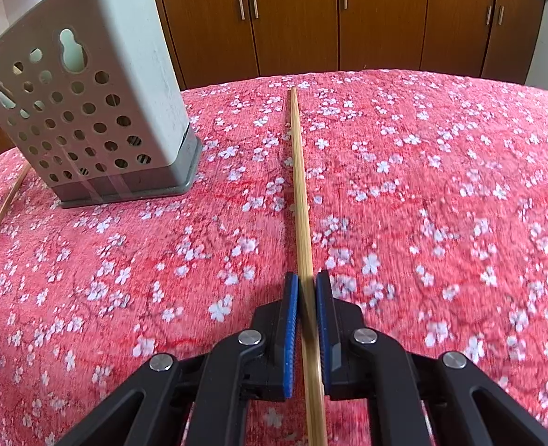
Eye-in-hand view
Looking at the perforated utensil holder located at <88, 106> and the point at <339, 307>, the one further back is the perforated utensil holder located at <88, 106>.
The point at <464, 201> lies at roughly 14 cm from the camera.
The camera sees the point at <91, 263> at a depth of 15 cm.
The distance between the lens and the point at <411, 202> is 14 cm.
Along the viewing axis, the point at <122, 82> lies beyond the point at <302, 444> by 3 cm.
